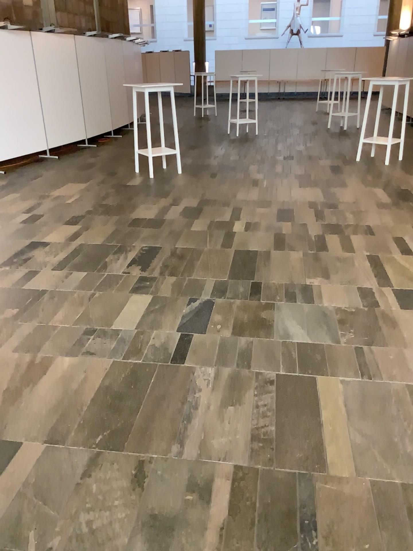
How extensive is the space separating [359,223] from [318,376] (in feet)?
8.10

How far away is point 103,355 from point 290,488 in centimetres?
123

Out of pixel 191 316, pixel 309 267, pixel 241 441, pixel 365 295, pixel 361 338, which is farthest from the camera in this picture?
pixel 309 267

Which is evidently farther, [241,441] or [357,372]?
[357,372]

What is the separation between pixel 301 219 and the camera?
177 inches

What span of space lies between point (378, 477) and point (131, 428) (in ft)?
3.31

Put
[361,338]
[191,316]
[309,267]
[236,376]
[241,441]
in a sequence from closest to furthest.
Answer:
[241,441], [236,376], [361,338], [191,316], [309,267]

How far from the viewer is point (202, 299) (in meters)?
3.04

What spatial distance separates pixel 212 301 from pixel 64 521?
1669mm

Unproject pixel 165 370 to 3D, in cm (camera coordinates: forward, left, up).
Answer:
(235, 21, -52)

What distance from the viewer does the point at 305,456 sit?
5.94 ft

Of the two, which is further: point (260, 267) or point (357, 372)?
point (260, 267)

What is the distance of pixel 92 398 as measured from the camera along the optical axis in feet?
7.08

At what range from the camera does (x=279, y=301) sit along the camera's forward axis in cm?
300

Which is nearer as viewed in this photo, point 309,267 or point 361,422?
point 361,422

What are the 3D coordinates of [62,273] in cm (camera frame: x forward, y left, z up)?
(345, 108, -3)

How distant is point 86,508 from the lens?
5.32ft

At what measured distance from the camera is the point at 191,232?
4.21m

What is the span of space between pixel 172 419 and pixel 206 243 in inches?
84.5

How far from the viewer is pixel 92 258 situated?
3.70m

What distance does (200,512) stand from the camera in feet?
5.26

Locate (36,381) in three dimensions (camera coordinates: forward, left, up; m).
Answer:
(2.28, 0.85, -0.56)

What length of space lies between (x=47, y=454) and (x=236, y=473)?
2.52 ft
